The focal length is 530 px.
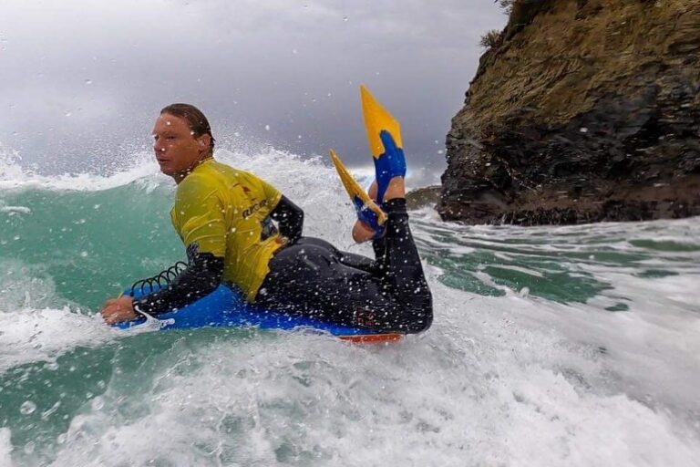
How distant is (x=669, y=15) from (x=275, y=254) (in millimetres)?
8503

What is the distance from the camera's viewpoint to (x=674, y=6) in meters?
8.57

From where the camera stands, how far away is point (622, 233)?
26.0 feet

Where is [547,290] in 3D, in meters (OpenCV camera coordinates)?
(1.98, 0.57, 5.36)

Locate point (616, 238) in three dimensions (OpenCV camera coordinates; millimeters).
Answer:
(3835, 72, 7672)

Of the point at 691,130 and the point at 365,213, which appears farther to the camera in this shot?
the point at 691,130

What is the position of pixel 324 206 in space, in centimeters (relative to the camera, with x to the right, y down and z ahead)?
(-33, -35, 702)

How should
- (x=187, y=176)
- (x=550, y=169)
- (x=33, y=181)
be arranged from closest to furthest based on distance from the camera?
(x=187, y=176)
(x=33, y=181)
(x=550, y=169)

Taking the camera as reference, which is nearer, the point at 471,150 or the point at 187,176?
the point at 187,176

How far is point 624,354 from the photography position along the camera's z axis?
3.62 meters

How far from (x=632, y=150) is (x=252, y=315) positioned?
26.0ft

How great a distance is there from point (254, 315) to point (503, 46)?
34.3 feet

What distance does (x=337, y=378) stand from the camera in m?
2.88

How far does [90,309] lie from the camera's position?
4297mm

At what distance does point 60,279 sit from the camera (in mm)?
4922

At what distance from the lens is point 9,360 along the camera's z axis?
2.88 m

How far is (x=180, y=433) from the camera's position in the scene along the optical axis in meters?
2.27

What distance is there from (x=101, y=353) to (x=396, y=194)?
201 centimetres

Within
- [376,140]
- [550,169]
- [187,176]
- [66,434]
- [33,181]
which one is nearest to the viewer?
[66,434]

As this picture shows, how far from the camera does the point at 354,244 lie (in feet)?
20.2

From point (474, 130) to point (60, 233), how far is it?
8.30 metres

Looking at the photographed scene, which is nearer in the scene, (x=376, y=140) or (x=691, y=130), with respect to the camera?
(x=376, y=140)

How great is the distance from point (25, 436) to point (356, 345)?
1.77 metres
